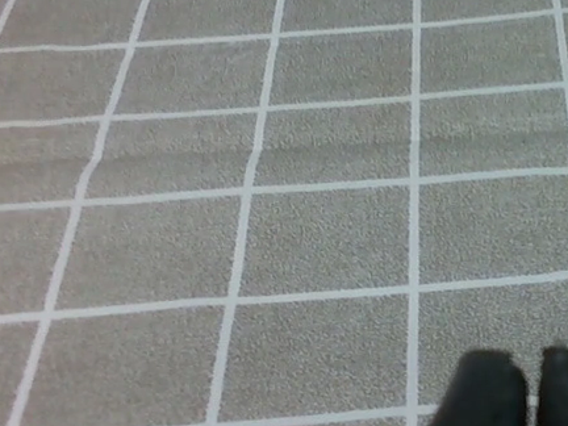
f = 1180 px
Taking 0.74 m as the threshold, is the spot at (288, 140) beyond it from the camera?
nope

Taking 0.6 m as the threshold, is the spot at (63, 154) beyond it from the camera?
nope

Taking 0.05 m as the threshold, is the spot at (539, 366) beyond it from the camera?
yep

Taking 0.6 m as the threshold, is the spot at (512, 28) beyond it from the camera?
nope

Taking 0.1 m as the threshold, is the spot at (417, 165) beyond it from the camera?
yep

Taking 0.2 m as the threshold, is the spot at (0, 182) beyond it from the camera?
yep

